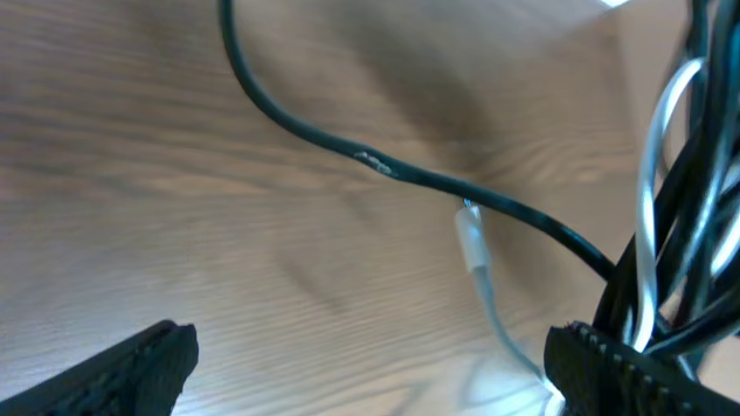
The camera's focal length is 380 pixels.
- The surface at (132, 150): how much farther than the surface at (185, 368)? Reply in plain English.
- The surface at (132, 150) is 14.2 cm farther back.
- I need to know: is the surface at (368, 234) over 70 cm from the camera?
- no
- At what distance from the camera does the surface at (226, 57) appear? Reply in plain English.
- Somewhere near 27.5 cm.
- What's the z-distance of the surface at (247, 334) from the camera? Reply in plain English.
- It's 25.9 cm away.
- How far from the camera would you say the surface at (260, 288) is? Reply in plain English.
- Depth: 26.8 cm.
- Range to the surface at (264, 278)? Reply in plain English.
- Estimated at 27.2 cm.
